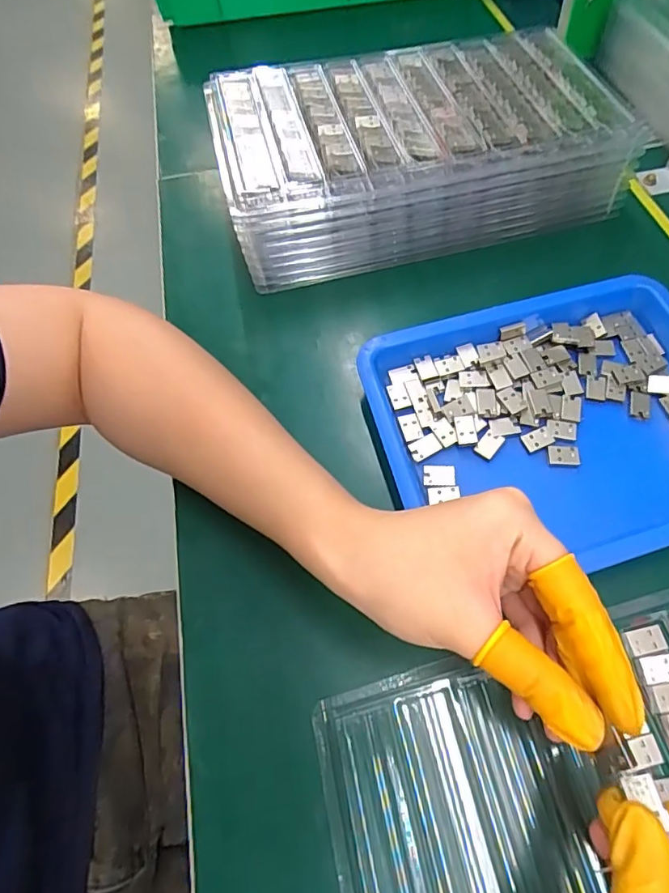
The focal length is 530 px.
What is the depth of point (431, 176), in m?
0.380
